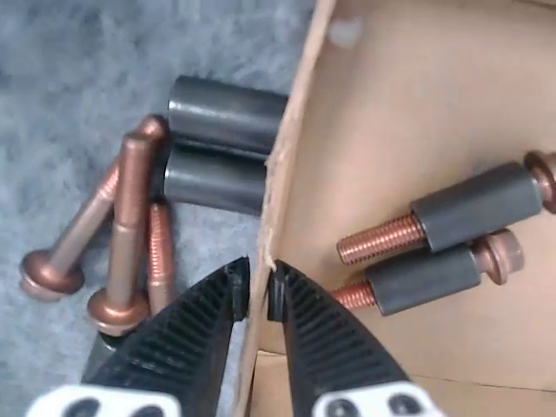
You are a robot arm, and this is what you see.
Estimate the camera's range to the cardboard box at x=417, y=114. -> 12.8 centimeters
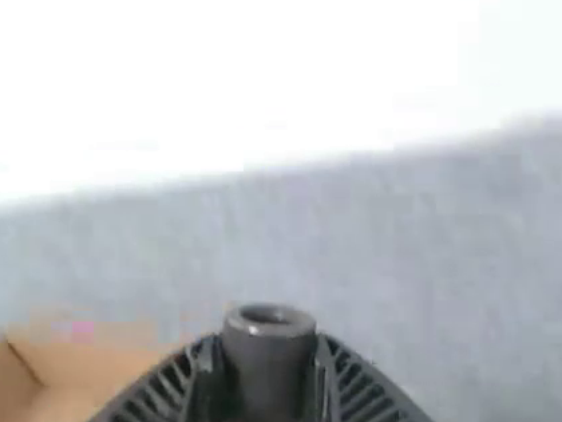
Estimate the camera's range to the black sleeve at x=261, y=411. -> 11.3 centimeters
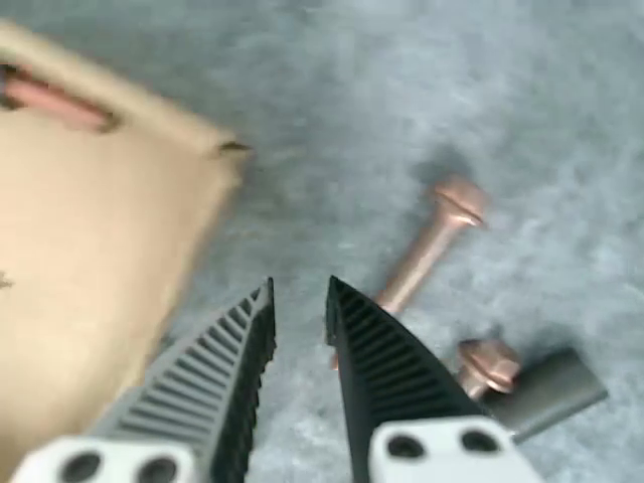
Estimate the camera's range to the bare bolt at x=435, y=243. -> 14.4 centimeters
